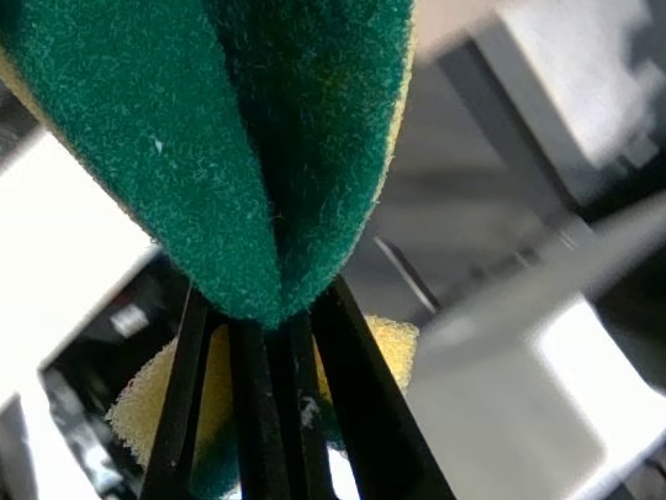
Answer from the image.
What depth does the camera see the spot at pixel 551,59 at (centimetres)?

70.6 cm

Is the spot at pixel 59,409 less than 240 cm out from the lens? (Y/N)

Y

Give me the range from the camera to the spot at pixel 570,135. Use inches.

27.9 in

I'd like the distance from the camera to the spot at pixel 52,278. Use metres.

0.463 m

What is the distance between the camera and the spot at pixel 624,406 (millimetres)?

347 mm

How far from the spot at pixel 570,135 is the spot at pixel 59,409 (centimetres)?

76.6 cm

